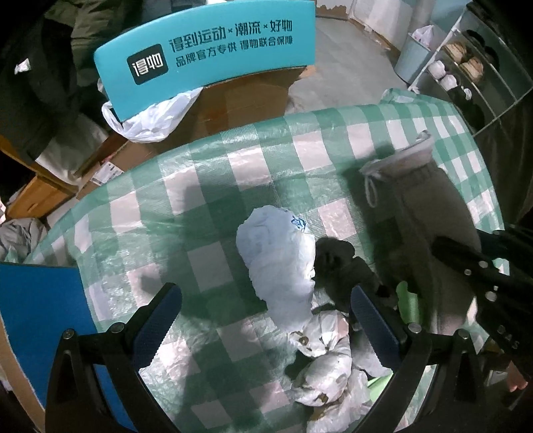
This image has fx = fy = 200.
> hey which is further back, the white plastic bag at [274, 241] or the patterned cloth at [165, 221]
The patterned cloth
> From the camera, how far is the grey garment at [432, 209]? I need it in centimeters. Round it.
11 cm
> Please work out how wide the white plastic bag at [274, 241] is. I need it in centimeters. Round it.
5 cm
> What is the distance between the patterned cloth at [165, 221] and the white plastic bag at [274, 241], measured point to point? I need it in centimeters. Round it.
10 cm
